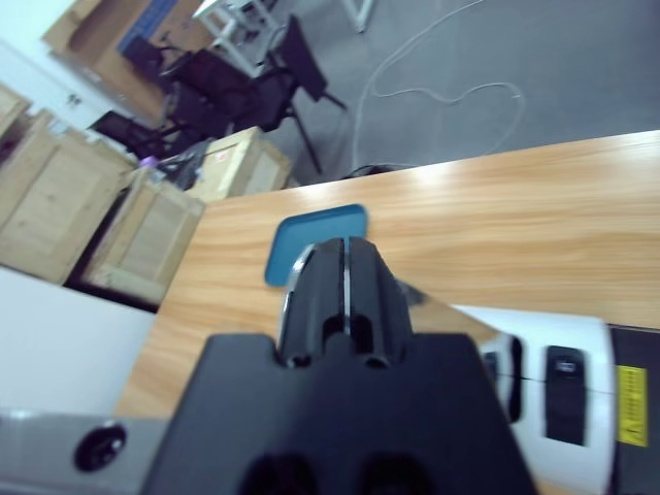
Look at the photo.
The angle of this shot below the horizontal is 45 degrees.
